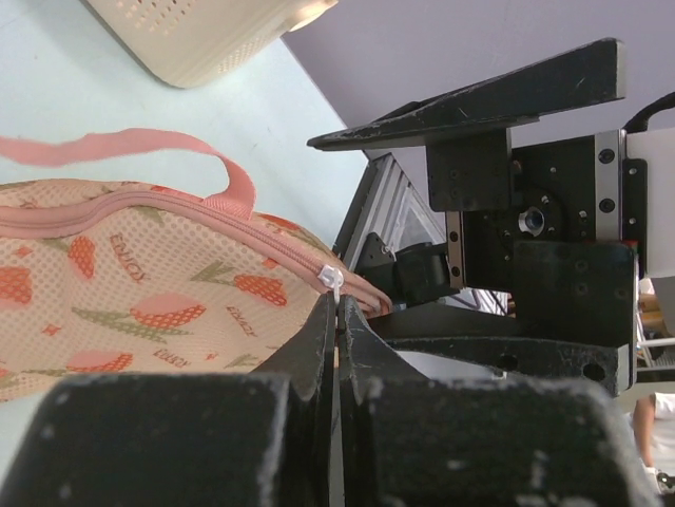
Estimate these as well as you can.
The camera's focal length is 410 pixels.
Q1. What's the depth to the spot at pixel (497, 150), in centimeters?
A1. 19.7

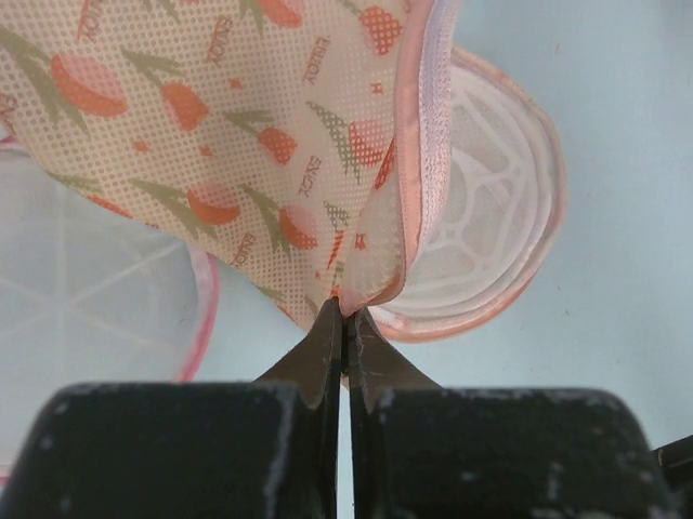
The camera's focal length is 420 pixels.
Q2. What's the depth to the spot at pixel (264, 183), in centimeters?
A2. 20.7

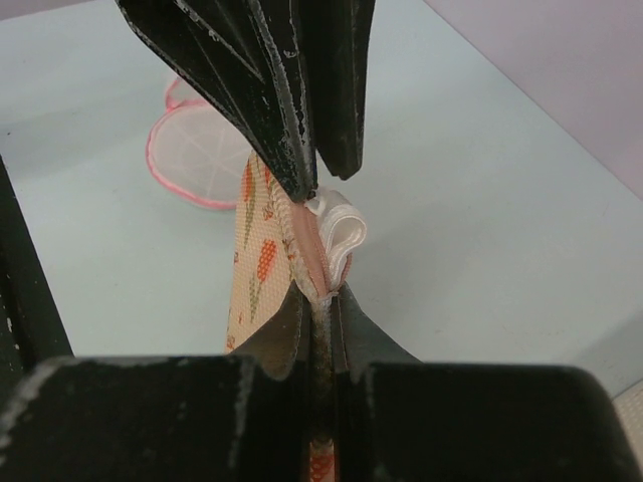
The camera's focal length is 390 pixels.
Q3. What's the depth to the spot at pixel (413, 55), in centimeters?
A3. 63.2

